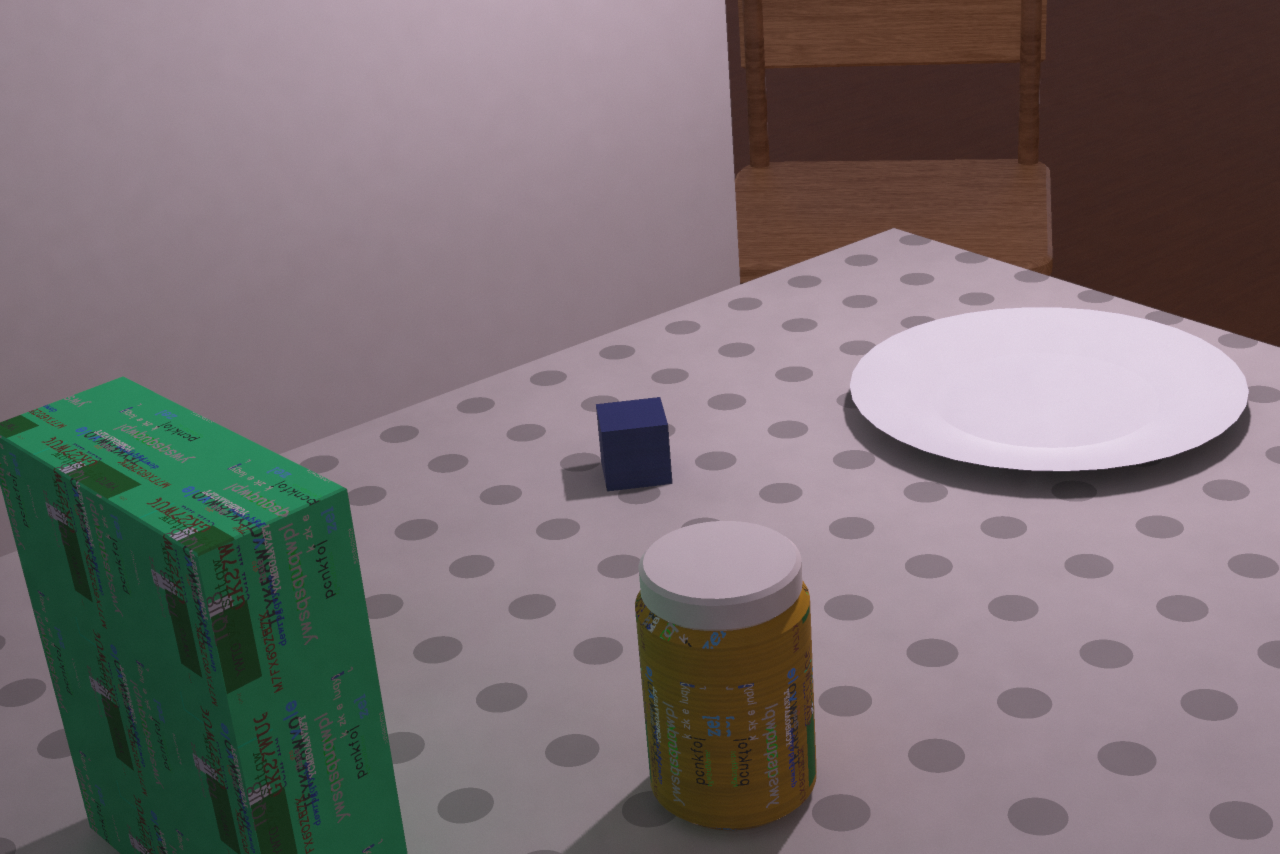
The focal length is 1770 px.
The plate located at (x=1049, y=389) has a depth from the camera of 109.5 cm.
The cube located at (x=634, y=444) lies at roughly 101.5 cm from the camera.
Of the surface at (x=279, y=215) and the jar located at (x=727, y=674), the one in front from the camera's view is the jar located at (x=727, y=674).
